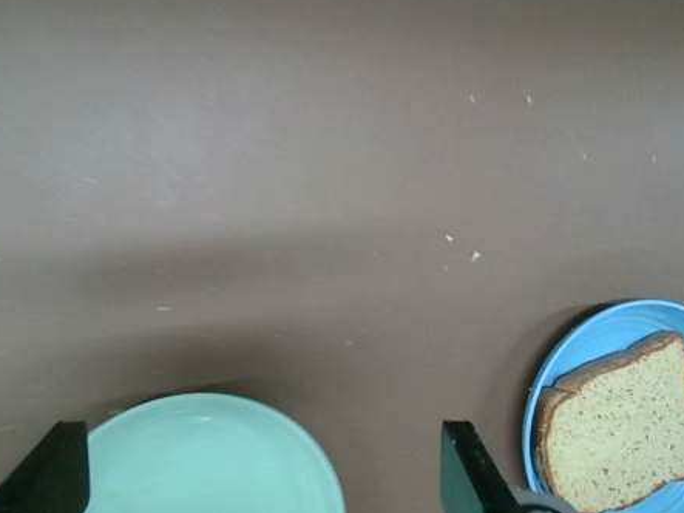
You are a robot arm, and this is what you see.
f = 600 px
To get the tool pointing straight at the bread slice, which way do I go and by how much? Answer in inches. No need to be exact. Right 10 inches, down 5 inches.
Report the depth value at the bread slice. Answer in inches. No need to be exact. Approximately 17 inches.
